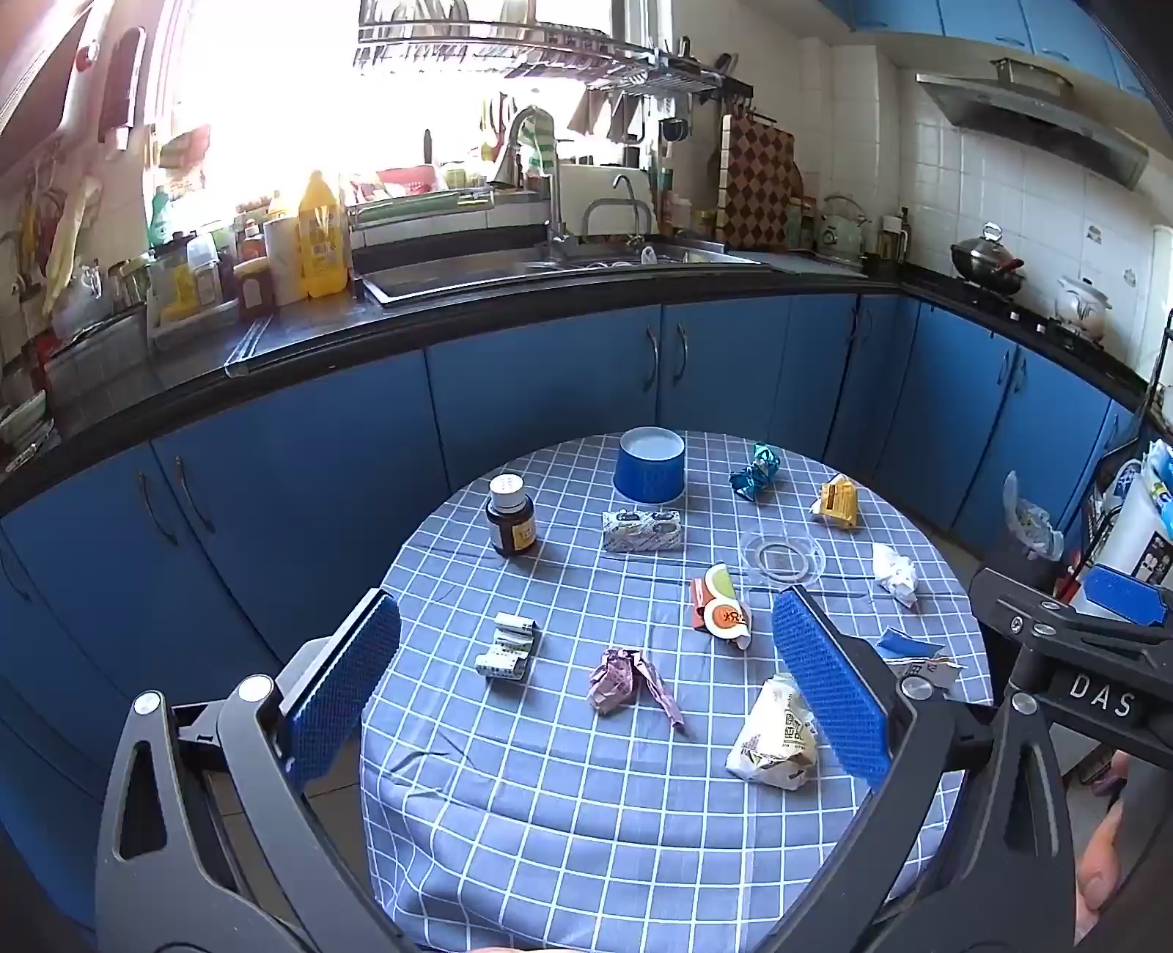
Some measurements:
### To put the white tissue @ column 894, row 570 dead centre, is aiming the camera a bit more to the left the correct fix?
no

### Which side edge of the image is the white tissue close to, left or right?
right

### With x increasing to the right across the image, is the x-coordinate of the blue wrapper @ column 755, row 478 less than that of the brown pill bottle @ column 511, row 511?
no

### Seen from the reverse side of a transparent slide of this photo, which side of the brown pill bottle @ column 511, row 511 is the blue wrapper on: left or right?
left

